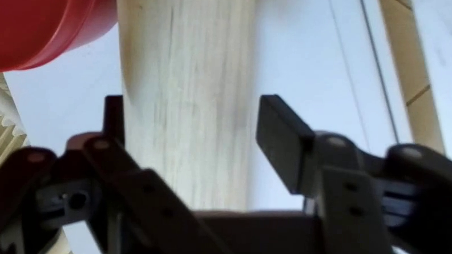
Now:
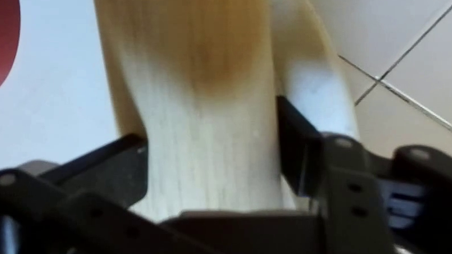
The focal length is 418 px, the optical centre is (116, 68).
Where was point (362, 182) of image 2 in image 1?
on the gripper
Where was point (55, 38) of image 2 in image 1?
out of view
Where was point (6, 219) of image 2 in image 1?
on the gripper
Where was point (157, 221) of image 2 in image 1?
on the gripper
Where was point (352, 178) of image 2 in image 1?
on the gripper
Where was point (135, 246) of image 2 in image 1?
on the gripper
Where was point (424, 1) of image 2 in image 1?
out of view
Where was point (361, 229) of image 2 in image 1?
on the gripper
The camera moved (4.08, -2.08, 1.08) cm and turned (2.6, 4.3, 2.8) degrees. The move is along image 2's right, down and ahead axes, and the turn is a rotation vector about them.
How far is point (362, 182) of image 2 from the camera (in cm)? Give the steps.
In image 1: it moves with the camera, so can't triangulate
Depth by eye ≈ 9.7 cm
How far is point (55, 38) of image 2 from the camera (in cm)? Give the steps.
In image 1: out of view, so can't triangulate
Depth by eye ≈ 20.2 cm
